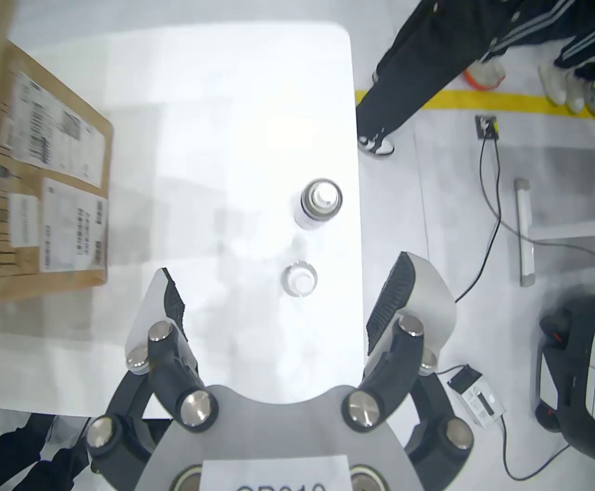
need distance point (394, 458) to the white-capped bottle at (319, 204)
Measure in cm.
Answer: roughly 20.0 cm
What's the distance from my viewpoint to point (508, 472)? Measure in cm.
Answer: Close to 93.3 cm.
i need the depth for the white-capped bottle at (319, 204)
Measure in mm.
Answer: Depth: 229 mm.
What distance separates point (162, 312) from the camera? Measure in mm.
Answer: That's 89 mm.
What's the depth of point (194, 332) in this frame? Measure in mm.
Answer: The depth is 319 mm.
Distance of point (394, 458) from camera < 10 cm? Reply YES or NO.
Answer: YES
